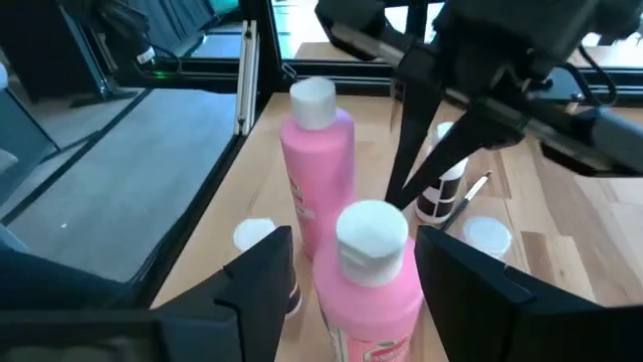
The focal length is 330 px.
1. Work out how the tool tip must move in its own frame to touch the paint bottle @ column 374, row 270. Answer in mm.
right 6 mm, down 18 mm and forward 6 mm
2. how far is the black-and-white bottle @ column 440, row 191 away from the gripper tips
Answer in mm.
around 196 mm
